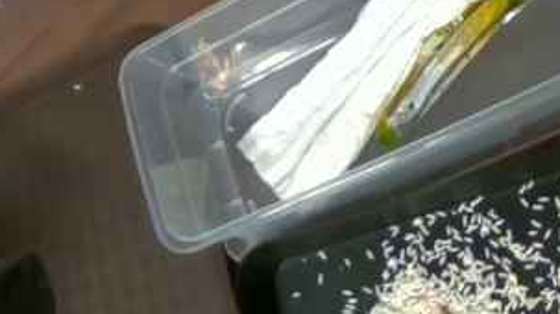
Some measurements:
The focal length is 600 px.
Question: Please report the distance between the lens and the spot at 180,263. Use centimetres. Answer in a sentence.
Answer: The spot at 180,263 sits 45.4 centimeters from the camera.

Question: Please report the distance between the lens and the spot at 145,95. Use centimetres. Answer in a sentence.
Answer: The spot at 145,95 sits 38.4 centimeters from the camera.

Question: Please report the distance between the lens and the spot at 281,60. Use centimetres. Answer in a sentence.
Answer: The spot at 281,60 sits 44.1 centimeters from the camera.

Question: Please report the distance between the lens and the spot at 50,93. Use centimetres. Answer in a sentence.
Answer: The spot at 50,93 sits 53.1 centimeters from the camera.

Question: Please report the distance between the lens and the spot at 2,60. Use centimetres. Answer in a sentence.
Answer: The spot at 2,60 sits 56.1 centimeters from the camera.

